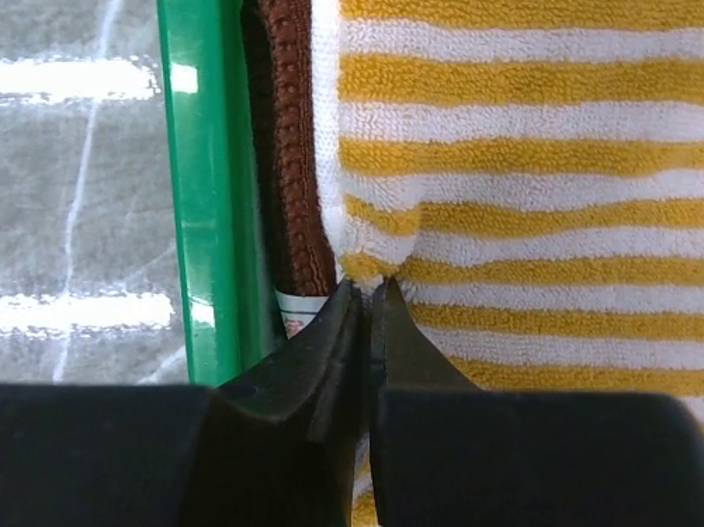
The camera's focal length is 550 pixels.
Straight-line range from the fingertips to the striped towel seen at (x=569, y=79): 3.0 in.
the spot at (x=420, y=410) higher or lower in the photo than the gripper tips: Lower.
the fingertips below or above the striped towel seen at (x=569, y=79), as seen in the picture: Below.
